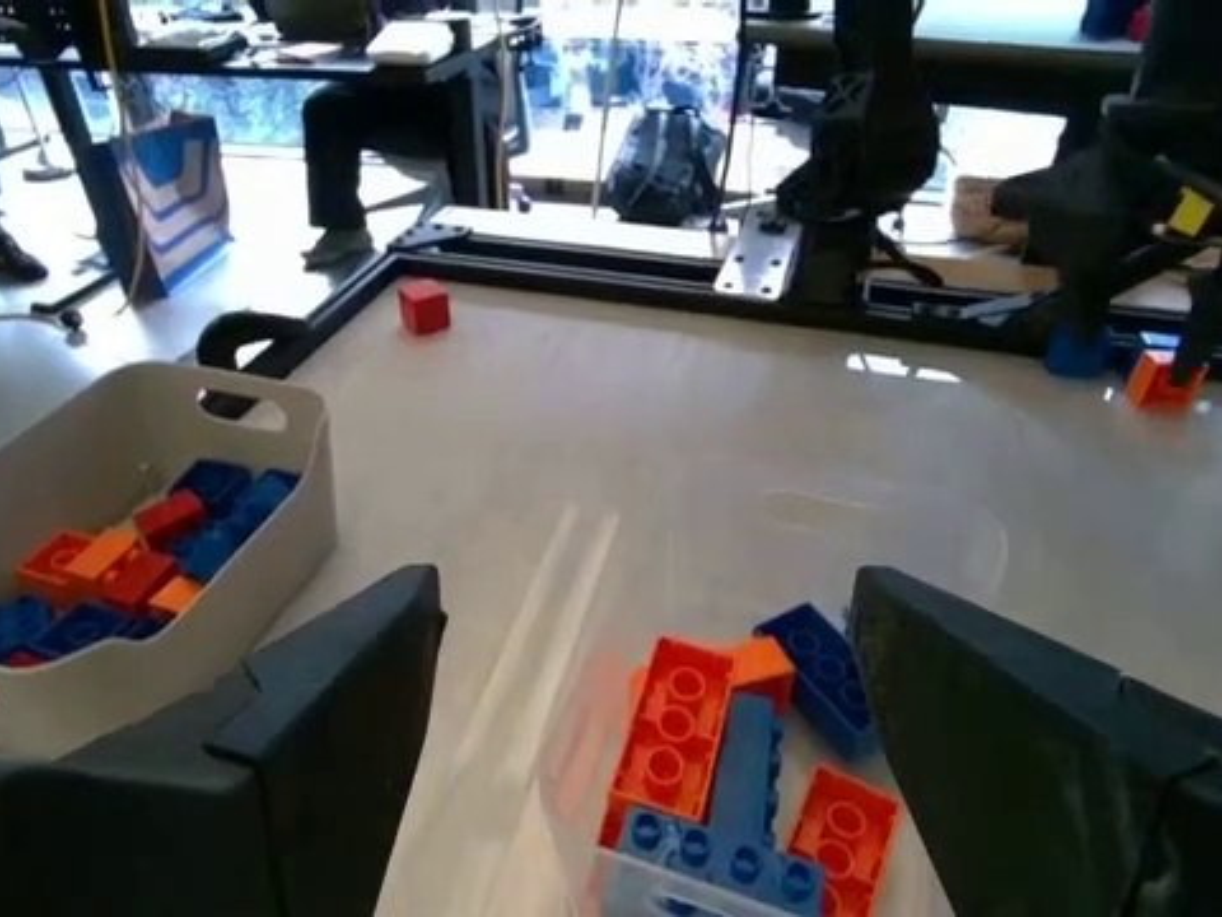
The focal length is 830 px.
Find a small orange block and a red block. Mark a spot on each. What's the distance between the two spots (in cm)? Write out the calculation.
Small orange block: pixel (95, 561), depth ≈ 39.4 cm
Red block: pixel (174, 518), depth ≈ 41.5 cm
Offset across the image ≈ 3.4 cm
Depth offset = 41.5 - 39.4 = 2.1 cm
Distance = √(offset across the image² + depth offset²) = √(3.4² + 2.1²) = 4.0 cm
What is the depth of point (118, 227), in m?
2.672
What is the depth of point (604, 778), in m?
0.337
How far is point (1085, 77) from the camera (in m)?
0.765
